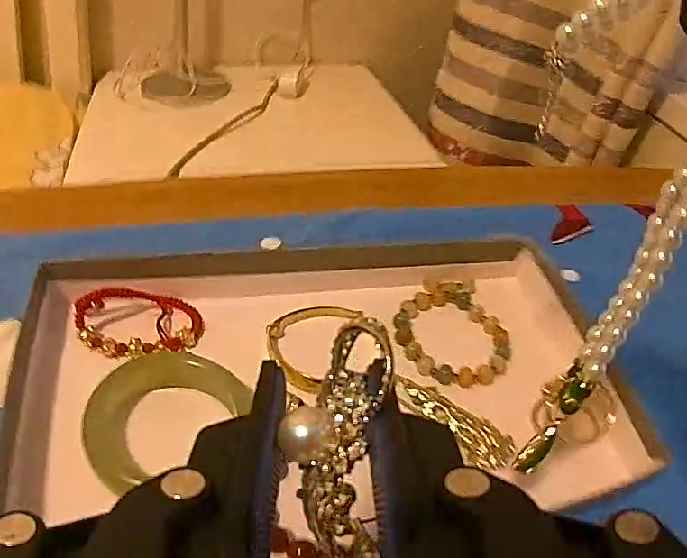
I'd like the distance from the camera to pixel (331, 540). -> around 11.5 cm
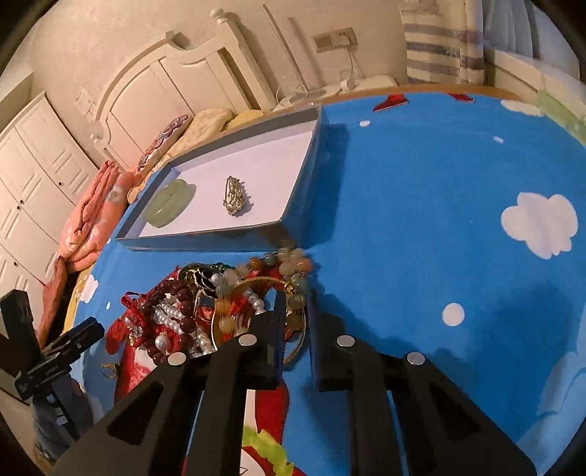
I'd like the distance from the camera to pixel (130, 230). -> around 28.2 cm
